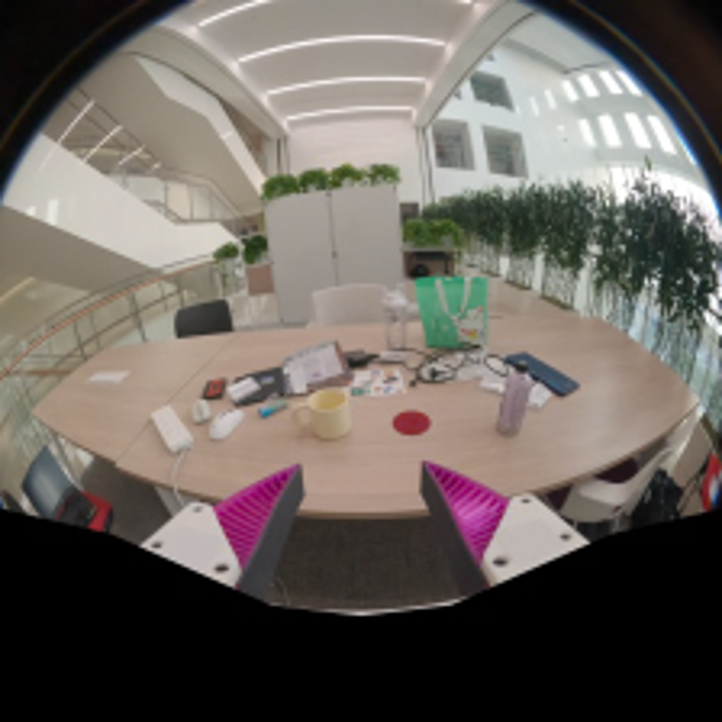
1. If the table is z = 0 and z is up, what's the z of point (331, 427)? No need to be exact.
It's 4 cm up.
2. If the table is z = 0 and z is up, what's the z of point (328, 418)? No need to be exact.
Its height is 6 cm.
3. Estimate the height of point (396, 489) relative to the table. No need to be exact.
It's 0 cm up.
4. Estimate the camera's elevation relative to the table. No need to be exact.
It's 43 cm up.
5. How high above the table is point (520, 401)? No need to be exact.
It's 9 cm up.
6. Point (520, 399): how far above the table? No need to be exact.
Its height is 10 cm.
